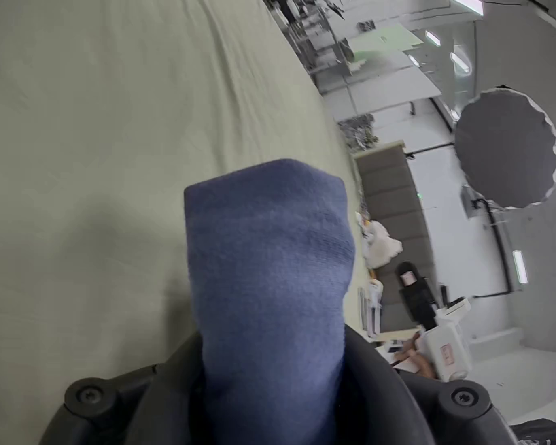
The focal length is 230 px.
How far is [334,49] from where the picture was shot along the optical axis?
325.6 cm

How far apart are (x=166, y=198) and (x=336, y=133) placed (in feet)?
3.638

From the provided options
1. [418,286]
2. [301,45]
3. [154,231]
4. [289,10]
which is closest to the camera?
[154,231]

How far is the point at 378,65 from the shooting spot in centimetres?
297.9

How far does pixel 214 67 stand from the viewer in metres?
0.269

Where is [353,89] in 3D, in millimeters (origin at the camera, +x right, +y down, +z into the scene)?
(1169, -2056, 3040)

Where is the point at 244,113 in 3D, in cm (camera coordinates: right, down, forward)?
(-5.1, -16.4, 32.1)

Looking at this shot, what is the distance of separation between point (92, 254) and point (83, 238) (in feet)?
0.038

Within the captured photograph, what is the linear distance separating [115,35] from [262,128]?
0.871 ft

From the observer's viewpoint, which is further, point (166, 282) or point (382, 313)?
point (382, 313)

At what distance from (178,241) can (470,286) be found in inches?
279.80

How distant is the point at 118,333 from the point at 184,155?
0.165 meters

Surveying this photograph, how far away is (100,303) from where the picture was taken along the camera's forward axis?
0.113m

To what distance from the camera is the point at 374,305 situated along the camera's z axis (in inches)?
38.44

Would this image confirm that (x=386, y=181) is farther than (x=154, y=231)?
Yes

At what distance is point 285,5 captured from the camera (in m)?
2.423

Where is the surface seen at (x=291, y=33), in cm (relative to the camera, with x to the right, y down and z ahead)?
(21.9, -316.9, 297.0)

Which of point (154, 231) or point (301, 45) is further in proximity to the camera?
point (301, 45)

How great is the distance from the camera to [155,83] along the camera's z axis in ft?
0.579

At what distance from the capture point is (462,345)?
27.3cm

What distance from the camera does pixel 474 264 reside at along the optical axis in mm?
4741

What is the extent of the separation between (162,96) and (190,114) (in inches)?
1.55

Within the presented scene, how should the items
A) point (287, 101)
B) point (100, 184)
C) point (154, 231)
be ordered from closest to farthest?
point (100, 184)
point (154, 231)
point (287, 101)
